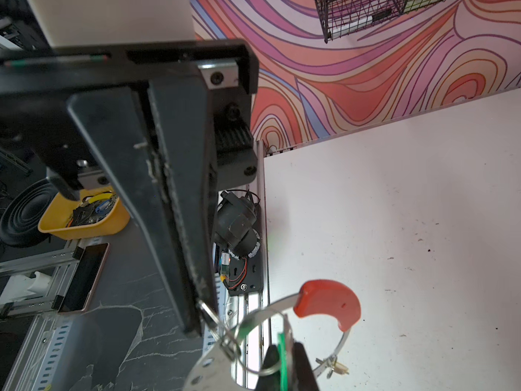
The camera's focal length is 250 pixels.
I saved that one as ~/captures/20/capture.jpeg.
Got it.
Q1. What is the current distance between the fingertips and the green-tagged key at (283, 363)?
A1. From the end effector fingertips to the green-tagged key at (283, 363) it is 1.6 cm.

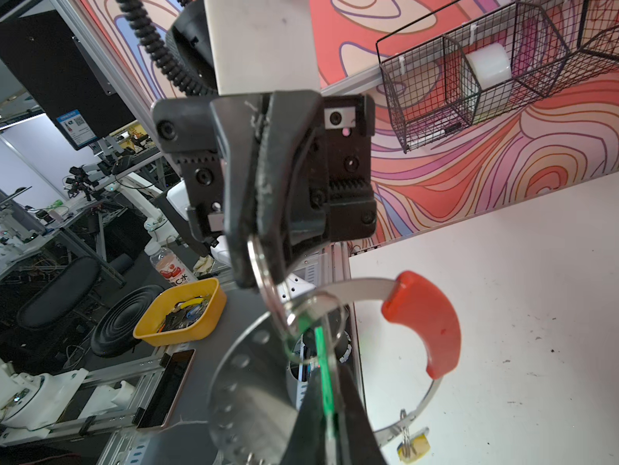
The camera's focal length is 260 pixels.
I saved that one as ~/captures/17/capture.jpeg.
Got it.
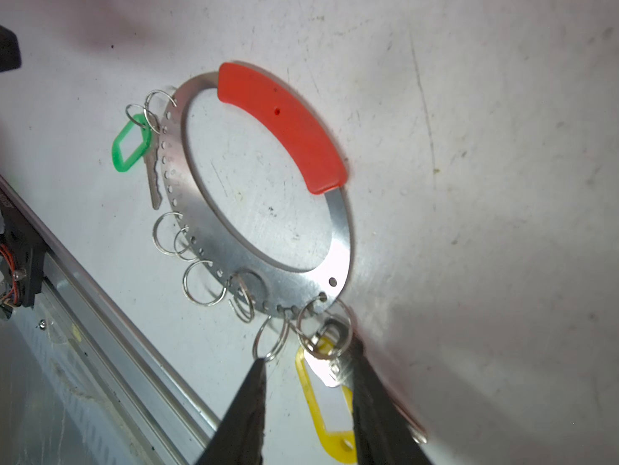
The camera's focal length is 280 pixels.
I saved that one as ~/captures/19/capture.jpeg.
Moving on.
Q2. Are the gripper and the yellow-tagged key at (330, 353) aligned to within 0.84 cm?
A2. no

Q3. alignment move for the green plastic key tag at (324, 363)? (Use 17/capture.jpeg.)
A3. Aiming the tool tip at the green plastic key tag at (324, 363) without moving forward requires 0.1 cm to the right and 2.1 cm up.

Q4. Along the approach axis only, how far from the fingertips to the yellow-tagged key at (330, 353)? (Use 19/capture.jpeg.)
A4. The fingertips would come level with the yellow-tagged key at (330, 353) after a forward move of 1.8 cm.

